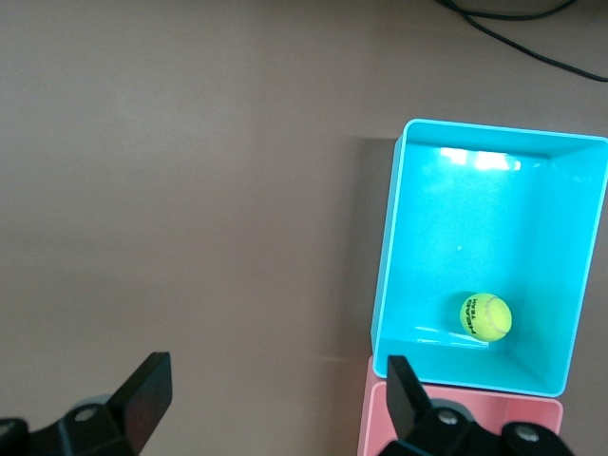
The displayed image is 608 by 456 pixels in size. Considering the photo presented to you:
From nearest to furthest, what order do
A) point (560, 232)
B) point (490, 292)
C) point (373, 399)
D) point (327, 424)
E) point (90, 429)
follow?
point (90, 429) < point (560, 232) < point (373, 399) < point (490, 292) < point (327, 424)

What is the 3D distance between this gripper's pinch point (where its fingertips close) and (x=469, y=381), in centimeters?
36.3

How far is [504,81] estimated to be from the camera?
0.511 meters

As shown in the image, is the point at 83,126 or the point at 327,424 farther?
the point at 327,424

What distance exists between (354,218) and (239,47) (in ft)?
0.963

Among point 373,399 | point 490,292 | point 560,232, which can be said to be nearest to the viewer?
point 560,232

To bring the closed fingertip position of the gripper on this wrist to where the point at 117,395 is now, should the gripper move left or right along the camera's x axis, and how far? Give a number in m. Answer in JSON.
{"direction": "left", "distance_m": 0.049}

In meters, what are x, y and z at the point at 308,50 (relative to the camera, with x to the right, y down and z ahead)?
(0.003, -0.253, 0.517)

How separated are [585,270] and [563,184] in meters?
0.119

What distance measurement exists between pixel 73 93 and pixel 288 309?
1.483 ft

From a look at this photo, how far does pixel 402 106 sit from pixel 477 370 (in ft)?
1.207

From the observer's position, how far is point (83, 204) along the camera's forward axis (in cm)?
55.6

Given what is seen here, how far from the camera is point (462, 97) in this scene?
1.691ft

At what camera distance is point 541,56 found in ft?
1.648

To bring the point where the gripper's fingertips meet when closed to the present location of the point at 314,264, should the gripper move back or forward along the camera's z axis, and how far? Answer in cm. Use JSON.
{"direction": "forward", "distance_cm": 38.7}

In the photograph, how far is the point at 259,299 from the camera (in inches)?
22.08

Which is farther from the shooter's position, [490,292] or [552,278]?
[490,292]

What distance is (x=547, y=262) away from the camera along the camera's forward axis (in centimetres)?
47.4

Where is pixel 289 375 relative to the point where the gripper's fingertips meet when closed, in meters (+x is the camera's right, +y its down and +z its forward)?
(-0.016, 0.168, 0.408)

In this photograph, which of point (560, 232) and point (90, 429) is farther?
point (560, 232)

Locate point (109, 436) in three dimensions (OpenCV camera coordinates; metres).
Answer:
(-0.053, 0.055, 0.097)

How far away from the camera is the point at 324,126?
52.8 cm

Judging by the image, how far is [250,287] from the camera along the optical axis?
1.835 feet

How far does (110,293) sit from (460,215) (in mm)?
541

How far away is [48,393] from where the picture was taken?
593 mm

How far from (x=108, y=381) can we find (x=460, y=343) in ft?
1.815

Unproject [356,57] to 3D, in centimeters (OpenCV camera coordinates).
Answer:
(7.1, -24.2, 51.5)
